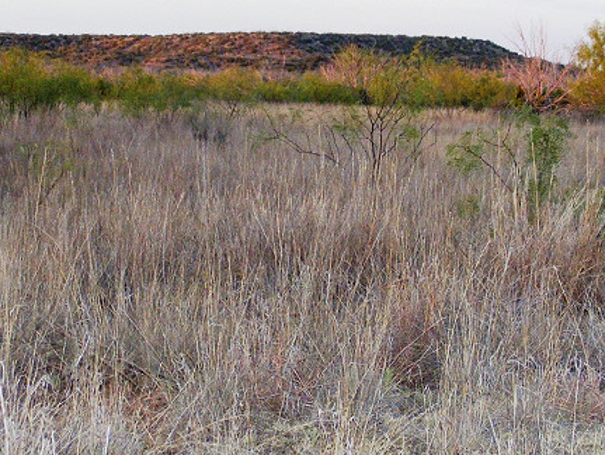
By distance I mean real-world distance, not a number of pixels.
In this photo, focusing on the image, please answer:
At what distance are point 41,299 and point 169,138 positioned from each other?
8255 mm

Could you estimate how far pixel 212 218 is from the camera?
21.3 ft

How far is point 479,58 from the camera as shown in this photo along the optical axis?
58112 millimetres

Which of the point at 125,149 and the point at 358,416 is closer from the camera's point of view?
the point at 358,416

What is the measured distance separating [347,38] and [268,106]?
125 ft

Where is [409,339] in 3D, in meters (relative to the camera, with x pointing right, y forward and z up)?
(0.56, 4.88, -0.59)

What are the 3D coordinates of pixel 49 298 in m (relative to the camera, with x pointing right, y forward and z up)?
(-1.40, 4.91, -0.39)

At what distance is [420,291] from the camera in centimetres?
516

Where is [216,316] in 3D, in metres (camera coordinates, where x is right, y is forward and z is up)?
(-0.44, 4.66, -0.46)

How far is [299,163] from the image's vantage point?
1033 cm

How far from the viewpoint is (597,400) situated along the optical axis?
4.26 meters

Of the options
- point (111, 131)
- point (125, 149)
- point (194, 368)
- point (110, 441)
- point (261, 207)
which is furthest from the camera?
point (111, 131)

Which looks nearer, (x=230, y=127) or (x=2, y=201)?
(x=2, y=201)

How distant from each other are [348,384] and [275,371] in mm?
355

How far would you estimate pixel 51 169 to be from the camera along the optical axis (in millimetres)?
8915

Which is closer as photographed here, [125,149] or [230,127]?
[125,149]

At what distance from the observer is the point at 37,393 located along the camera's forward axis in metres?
4.09

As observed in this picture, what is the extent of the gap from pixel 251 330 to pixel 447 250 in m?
1.93

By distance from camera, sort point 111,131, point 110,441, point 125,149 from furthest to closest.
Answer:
point 111,131
point 125,149
point 110,441

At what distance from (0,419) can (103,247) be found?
296 cm

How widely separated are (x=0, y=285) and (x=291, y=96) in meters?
21.6

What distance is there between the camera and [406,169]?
31.1 ft

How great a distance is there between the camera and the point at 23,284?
4973 millimetres
